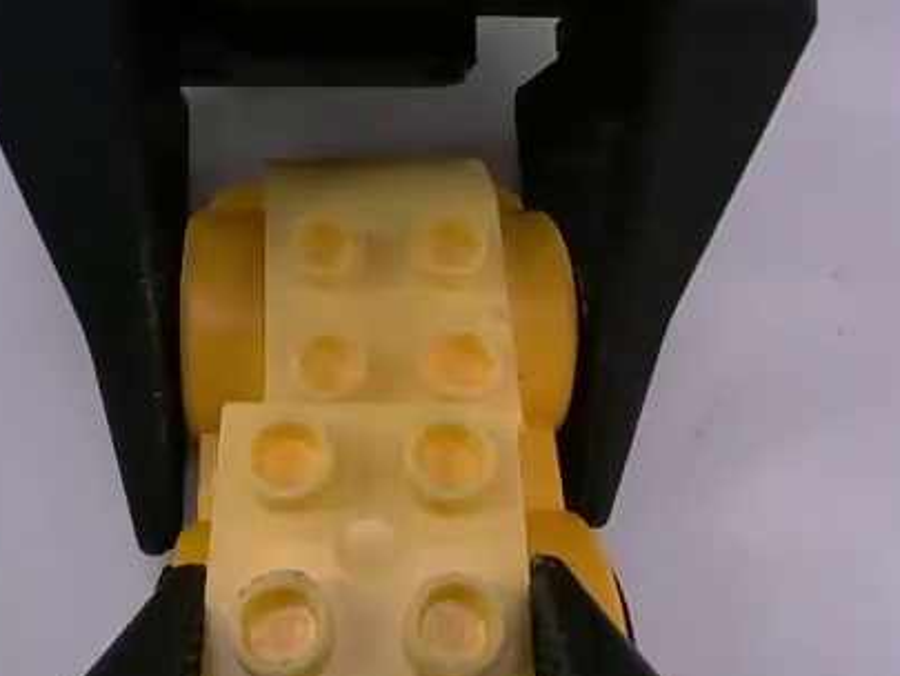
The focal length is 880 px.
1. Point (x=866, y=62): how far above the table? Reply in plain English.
Relative to the table, the height of point (x=866, y=62) is 0 millimeters.
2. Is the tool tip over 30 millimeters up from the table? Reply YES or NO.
YES
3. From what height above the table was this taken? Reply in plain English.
The camera is 141 millimeters above the table.
